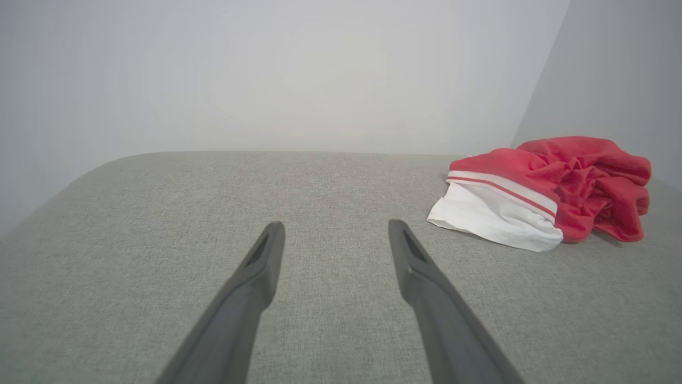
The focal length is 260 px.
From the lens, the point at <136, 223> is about 0.275 m away.
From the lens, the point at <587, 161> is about 0.277 m away.
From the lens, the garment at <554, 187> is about 0.265 m away.
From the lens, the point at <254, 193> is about 0.325 m away.
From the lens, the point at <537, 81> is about 0.636 m away.
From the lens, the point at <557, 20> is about 0.565 m away.
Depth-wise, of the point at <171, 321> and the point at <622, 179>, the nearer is the point at <171, 321>.
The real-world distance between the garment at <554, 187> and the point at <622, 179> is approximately 0.090 m.
